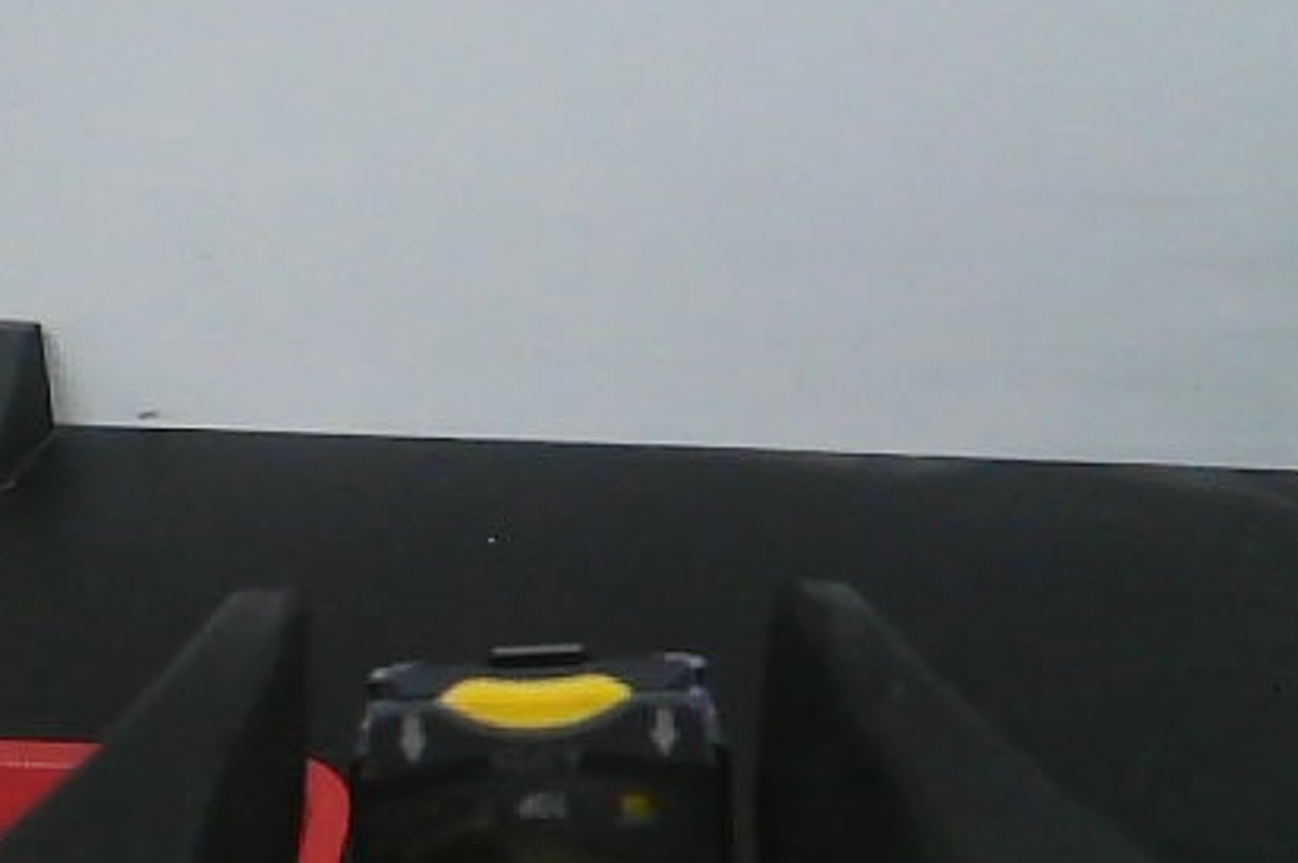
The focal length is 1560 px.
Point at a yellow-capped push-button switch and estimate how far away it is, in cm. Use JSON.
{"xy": [549, 697], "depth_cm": 11.0}
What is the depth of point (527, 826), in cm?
10.4
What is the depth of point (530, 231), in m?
0.912
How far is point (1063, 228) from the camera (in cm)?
89.6
